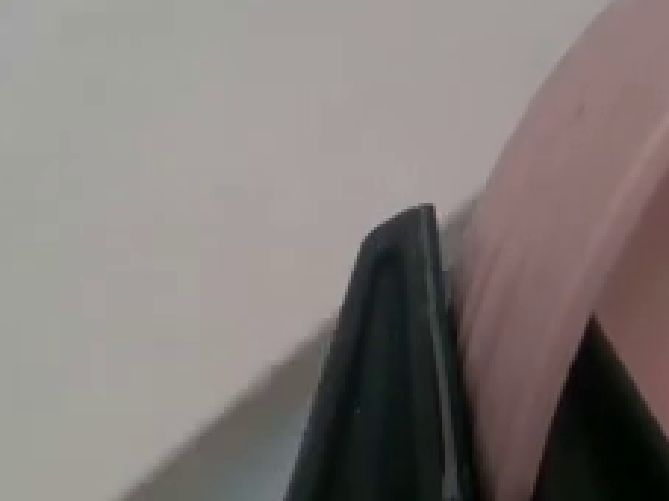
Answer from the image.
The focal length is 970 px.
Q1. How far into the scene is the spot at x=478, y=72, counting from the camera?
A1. 28.5 centimeters

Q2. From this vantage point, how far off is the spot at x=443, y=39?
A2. 29.9 centimeters

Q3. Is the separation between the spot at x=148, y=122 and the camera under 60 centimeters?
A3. Yes

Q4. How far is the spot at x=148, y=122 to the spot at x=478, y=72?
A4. 9.7 centimeters

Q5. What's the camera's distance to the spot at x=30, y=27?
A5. 32.2 centimeters

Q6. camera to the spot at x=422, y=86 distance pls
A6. 28.3 centimeters

